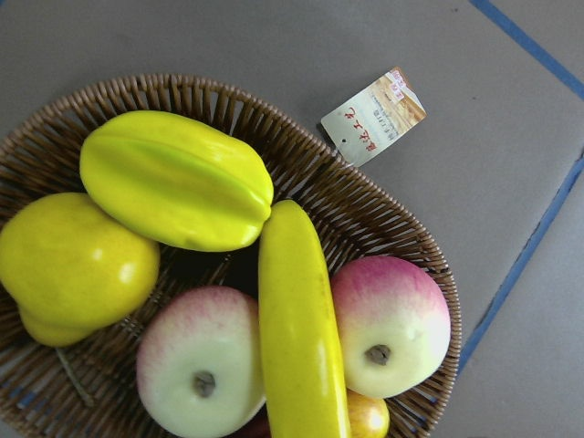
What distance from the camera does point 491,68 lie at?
0.301m

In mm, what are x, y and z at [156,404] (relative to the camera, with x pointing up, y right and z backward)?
(-88, -64, -197)

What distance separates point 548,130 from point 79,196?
0.322 meters

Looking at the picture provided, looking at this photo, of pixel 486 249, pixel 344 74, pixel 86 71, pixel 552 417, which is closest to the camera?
pixel 86 71

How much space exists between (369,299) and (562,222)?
215 mm

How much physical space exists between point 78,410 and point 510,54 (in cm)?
36.5

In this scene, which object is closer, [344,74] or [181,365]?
[181,365]

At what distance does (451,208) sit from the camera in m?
0.307

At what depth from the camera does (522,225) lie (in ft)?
1.058

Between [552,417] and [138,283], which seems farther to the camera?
[552,417]

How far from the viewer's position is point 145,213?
0.196 metres

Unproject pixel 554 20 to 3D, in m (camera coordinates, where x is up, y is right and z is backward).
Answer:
(0.145, 0.192, -0.308)

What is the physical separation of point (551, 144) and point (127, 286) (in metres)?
0.312

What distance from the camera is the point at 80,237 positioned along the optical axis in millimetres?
188

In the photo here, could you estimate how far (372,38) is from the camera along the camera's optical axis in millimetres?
278

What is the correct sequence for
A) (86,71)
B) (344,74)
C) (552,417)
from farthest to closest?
(552,417), (344,74), (86,71)

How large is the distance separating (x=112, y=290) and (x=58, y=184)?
2.85 inches

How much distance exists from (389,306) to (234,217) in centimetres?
8.8

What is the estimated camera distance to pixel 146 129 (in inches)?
7.46

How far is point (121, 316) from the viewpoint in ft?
0.693

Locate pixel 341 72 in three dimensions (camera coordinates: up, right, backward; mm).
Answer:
(95, 32, -275)

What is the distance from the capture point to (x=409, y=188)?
29.7cm

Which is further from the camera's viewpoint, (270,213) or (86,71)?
(86,71)
